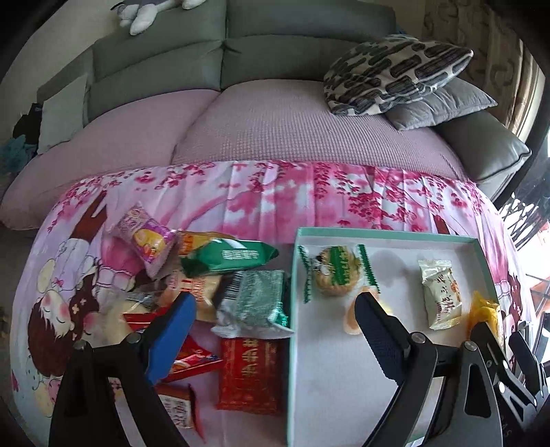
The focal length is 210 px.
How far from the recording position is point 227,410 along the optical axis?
0.144 m

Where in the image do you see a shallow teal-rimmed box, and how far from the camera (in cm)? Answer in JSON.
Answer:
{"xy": [385, 235], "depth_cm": 22.6}

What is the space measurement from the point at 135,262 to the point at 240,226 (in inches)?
5.82

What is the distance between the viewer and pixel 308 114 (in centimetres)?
41.4

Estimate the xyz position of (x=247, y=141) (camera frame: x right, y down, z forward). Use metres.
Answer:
(-0.052, -0.184, 0.378)

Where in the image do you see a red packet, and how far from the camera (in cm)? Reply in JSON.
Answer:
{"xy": [249, 371], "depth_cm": 15.8}

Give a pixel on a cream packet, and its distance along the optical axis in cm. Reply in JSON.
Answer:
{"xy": [440, 296], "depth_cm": 17.8}

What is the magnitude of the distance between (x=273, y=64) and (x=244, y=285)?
0.832m

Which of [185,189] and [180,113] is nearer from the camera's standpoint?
[185,189]

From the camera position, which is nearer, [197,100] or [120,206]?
[120,206]

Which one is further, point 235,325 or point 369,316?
point 235,325

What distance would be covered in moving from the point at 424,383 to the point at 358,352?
0.491 ft

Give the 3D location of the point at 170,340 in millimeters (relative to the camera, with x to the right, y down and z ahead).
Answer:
(-45, 46, 76)

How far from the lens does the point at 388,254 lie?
0.768 ft

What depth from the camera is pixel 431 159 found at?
367 millimetres

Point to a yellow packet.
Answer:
(486, 309)

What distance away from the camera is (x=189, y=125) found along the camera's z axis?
0.503 m

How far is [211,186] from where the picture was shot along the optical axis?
0.988 ft

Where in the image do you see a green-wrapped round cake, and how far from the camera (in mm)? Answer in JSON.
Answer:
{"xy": [335, 273], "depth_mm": 200}

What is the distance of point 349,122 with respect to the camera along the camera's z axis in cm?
39.9

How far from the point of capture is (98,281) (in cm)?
20.7

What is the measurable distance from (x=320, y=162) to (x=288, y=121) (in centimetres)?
14.1
